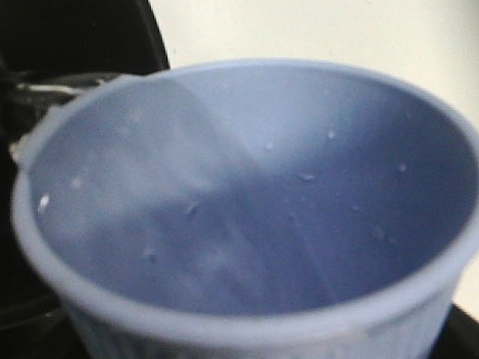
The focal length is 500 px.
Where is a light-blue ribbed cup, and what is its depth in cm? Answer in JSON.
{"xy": [363, 185], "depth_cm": 12.3}
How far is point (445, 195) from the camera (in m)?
0.098
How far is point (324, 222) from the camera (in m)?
0.135
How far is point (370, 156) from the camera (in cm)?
11.9
